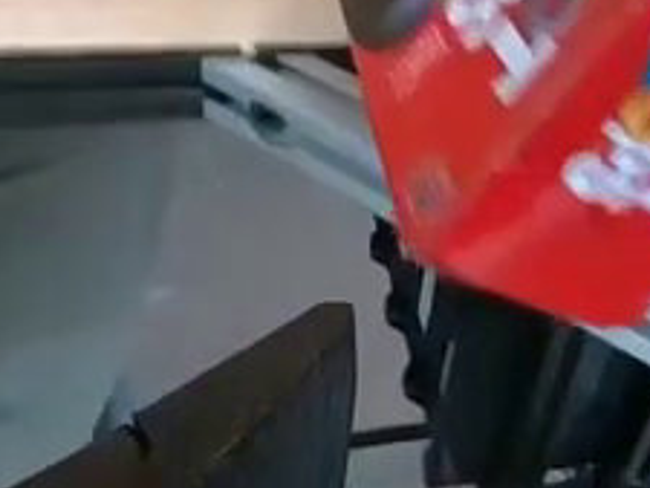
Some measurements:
depth at pixel x=443, y=183 (millimeters) = 119
pixel x=65, y=102 ↔ pixel x=605, y=477 distance (millimeters) = 273
pixel x=527, y=278 depth estimate (millimeters) = 121
